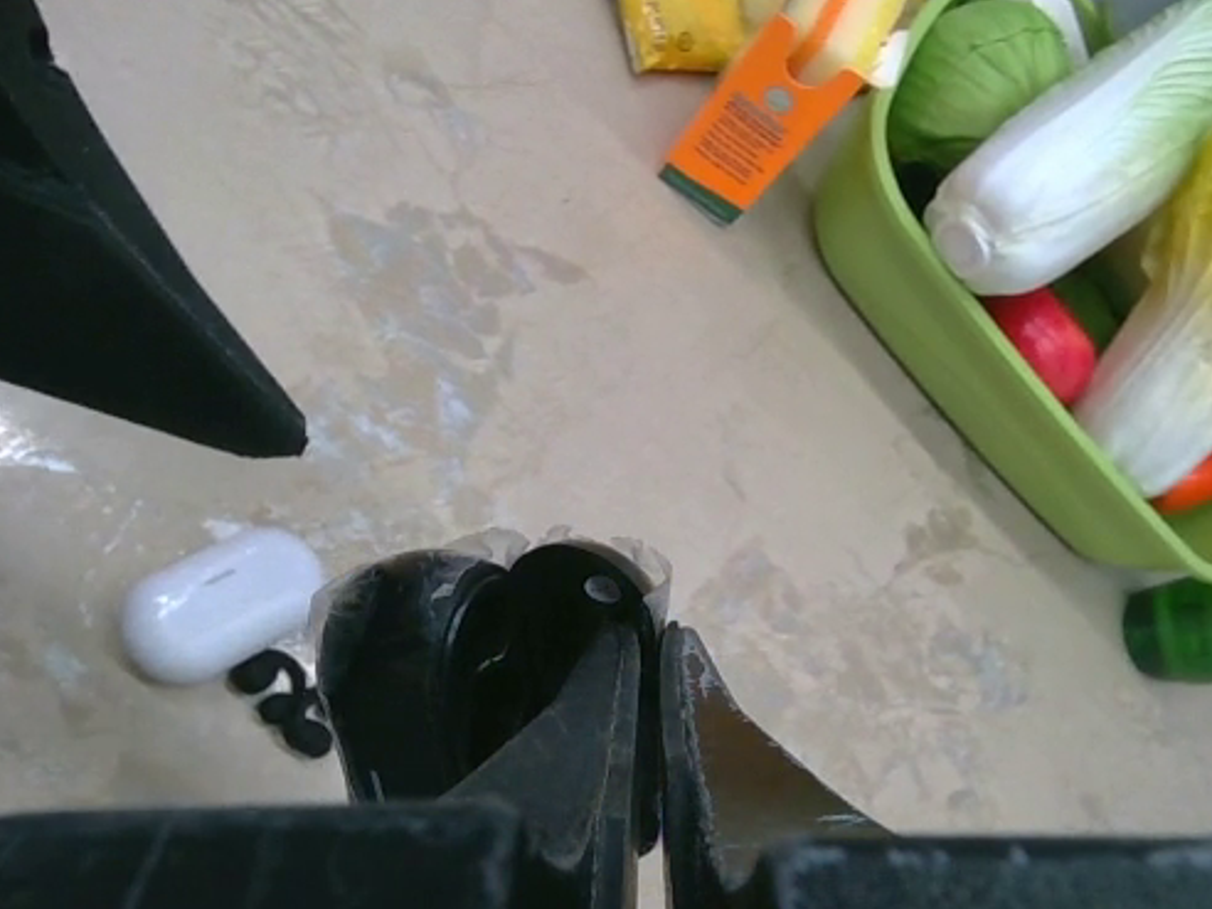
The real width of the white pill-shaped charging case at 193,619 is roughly 3.9 centimetres.
